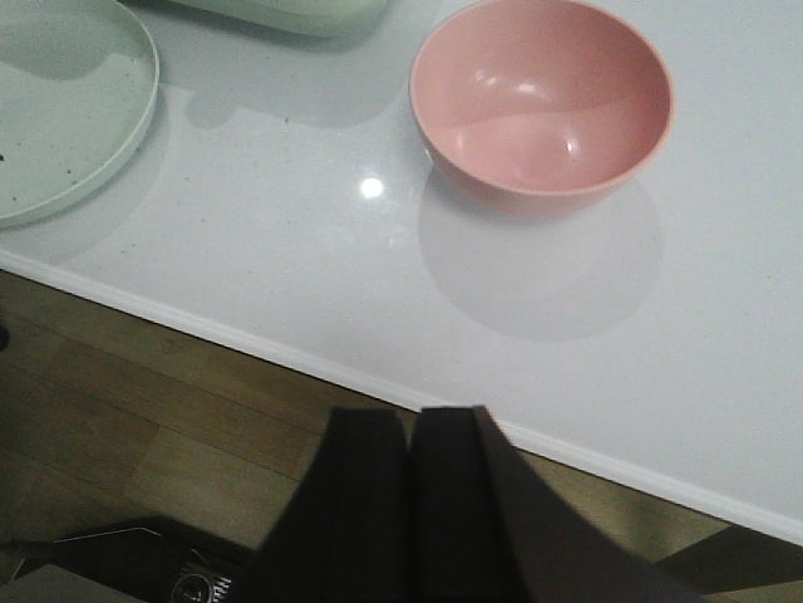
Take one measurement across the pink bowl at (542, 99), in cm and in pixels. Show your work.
Physical size ≈ 12.8 cm
Edges: (413, 107), (671, 107)
Size in pixels = 671 - 413 = 258 px
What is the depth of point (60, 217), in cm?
35.2
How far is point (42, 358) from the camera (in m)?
1.124
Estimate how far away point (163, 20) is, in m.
0.418
